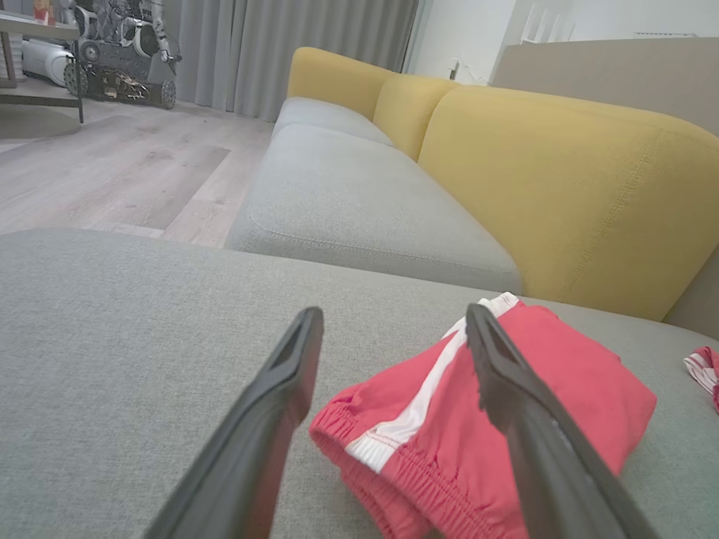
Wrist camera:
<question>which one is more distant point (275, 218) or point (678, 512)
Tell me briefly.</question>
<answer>Seen from the camera, of point (275, 218) and point (678, 512) the further one is point (275, 218).</answer>
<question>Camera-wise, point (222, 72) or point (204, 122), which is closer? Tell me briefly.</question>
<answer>For point (222, 72) versus point (204, 122), closer to the camera is point (204, 122).</answer>
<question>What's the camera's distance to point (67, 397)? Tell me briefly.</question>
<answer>Seen from the camera, point (67, 397) lies at a depth of 222 mm.</answer>
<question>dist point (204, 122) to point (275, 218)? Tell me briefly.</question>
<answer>The distance separating point (204, 122) and point (275, 218) is roughly 2585 mm.</answer>
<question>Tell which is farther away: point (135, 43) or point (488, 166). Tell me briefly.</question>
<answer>Between point (135, 43) and point (488, 166), the one lying at greater depth is point (135, 43).</answer>
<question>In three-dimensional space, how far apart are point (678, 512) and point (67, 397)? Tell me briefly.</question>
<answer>distance from point (678, 512) to point (67, 397) is roughly 408 mm</answer>
